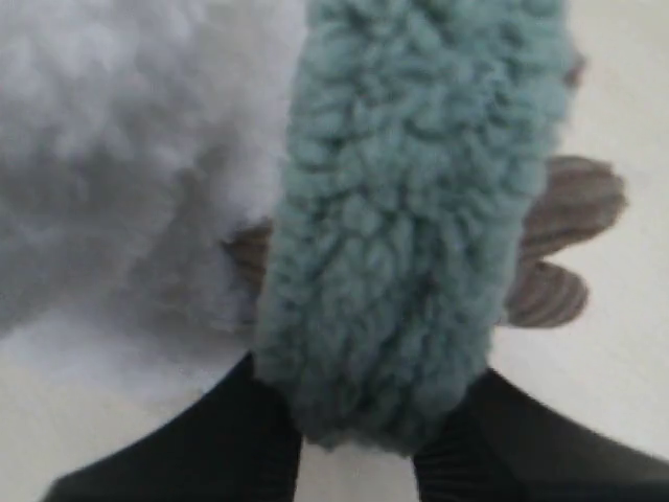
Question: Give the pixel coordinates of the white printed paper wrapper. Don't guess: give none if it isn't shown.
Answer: none

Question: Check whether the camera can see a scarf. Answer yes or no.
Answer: yes

